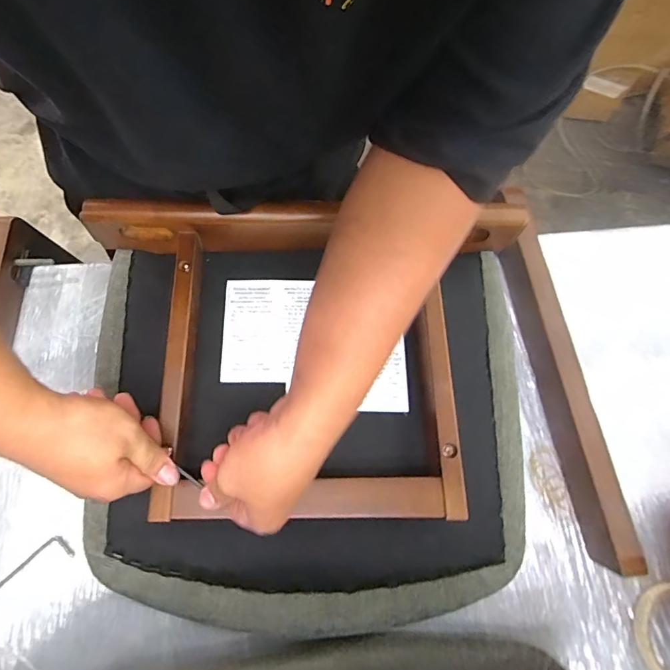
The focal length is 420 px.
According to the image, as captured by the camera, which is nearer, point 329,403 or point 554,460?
point 329,403

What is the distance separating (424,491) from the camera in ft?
1.37

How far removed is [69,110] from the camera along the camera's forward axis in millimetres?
251

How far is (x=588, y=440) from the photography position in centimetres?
47.5

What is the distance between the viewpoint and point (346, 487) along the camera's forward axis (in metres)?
0.41

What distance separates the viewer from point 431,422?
1.453 feet

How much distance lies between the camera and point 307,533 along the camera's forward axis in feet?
1.47

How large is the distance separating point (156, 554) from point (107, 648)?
0.11m

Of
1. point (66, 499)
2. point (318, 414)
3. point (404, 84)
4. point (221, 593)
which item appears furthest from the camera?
point (66, 499)

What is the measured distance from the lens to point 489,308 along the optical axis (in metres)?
0.53

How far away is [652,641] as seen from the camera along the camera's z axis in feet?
1.56

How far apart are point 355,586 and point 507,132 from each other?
1.332ft

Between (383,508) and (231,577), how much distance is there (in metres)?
0.16

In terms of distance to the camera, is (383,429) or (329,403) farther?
(383,429)

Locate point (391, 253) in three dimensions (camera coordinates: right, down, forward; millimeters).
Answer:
(37, -56, 286)

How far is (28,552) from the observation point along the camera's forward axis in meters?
0.44

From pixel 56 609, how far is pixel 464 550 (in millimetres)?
418

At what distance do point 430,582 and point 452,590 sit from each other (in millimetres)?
21

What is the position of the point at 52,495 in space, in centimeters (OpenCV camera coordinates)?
(-31.1, 17.4, 45.5)

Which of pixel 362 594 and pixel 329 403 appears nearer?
pixel 329 403

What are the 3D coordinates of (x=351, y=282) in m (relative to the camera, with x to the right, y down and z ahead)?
(0.010, -0.037, 0.294)

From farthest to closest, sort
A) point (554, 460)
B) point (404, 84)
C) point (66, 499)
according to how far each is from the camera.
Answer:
point (554, 460) → point (66, 499) → point (404, 84)

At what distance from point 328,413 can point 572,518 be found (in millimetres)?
353
